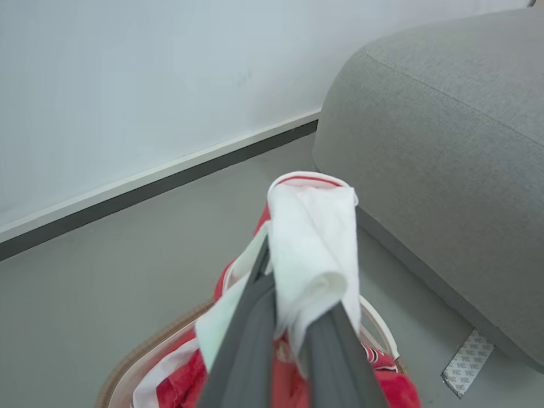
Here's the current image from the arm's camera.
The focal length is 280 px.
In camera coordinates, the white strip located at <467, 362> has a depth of 42.9 cm.
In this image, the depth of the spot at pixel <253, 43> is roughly 55.5 cm.
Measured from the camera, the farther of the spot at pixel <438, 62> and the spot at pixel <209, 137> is the spot at pixel <209, 137>.
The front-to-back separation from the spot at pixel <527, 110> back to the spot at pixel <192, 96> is 25.8 cm.
